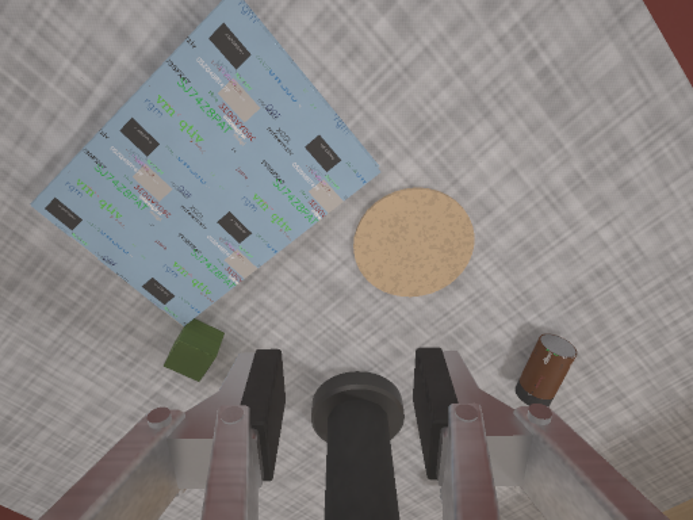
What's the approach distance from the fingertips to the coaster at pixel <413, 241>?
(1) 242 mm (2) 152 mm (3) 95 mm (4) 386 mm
1
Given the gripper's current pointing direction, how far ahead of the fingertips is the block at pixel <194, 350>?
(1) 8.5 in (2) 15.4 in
1
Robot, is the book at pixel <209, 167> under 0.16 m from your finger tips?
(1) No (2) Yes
1
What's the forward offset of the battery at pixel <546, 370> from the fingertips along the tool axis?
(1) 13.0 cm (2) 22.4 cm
2
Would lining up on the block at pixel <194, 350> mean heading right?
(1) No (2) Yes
1
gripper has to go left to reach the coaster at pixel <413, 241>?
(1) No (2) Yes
1
